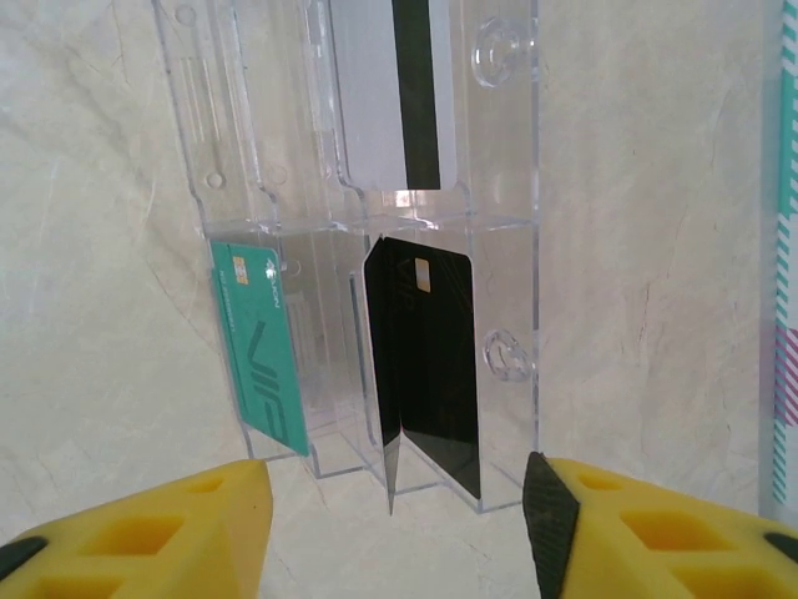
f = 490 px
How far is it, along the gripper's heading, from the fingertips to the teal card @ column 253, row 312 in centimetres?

Approximately 10.2 cm.

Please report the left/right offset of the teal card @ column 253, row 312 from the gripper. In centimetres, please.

Left 5.7 cm.

